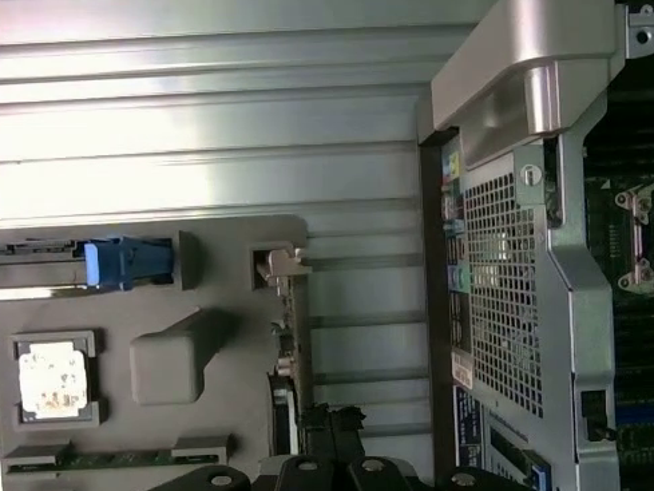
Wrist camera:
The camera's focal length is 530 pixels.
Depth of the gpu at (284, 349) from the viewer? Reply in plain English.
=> 288 mm, roughly.
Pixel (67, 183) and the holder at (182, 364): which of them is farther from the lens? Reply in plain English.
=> I'd go with pixel (67, 183).
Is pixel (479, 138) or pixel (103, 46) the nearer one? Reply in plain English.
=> Going with pixel (479, 138).
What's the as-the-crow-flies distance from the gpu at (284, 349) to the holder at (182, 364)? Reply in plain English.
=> Just about 83 mm.
